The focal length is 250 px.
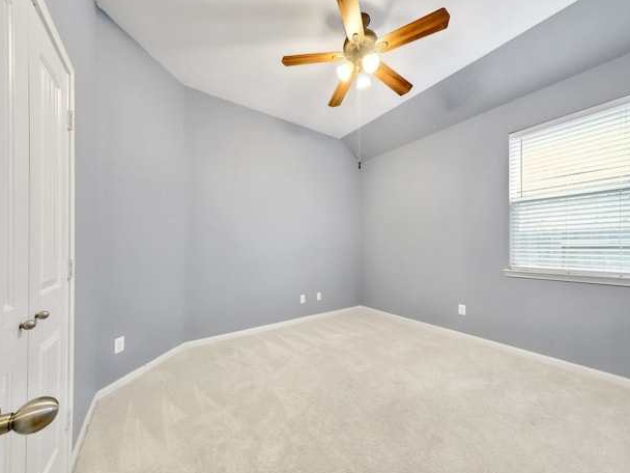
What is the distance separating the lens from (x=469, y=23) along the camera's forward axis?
1.97 meters

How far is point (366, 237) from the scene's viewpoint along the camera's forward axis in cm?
428

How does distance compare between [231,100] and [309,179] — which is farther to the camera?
[309,179]

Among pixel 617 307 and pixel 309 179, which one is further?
pixel 309 179

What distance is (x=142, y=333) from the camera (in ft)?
7.43

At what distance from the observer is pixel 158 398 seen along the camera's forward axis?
1.86 metres

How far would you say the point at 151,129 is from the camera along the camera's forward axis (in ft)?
7.89

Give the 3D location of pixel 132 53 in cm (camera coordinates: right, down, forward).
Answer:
(-156, -156, 220)

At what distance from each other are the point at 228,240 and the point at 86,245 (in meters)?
1.56

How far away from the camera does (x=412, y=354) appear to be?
2587 mm

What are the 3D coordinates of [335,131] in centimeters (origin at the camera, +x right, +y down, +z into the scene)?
(31, -160, 392)

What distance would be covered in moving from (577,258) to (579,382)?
1028mm

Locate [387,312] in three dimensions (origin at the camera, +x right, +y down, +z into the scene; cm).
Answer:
(111, 118, 389)

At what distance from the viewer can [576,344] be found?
2213mm

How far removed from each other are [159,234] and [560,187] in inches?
150

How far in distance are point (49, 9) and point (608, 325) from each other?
4.02m

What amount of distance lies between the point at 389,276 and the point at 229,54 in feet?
11.0

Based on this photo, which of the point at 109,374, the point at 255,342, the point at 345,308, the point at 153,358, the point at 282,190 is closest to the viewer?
the point at 109,374

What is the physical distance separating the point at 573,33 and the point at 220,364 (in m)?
3.98

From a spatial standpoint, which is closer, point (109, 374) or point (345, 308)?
point (109, 374)

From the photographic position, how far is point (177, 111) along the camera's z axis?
271 cm

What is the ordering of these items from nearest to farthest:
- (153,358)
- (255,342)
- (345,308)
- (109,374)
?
(109,374) < (153,358) < (255,342) < (345,308)

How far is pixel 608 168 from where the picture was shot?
6.88ft
